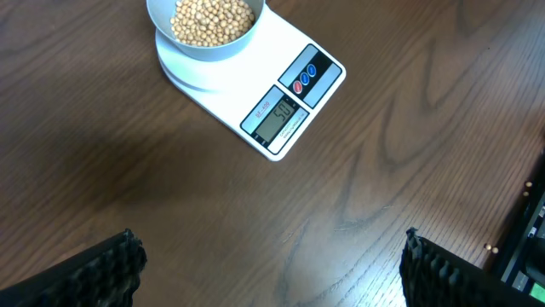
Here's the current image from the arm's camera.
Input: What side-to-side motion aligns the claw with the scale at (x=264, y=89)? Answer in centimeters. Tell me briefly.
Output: Approximately 1.2 centimeters left.
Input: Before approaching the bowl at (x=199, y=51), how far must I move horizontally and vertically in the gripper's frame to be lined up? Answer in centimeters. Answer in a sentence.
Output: It's 7.8 centimeters left and 4.1 centimeters up.
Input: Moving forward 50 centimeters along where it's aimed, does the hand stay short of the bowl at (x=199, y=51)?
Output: No.
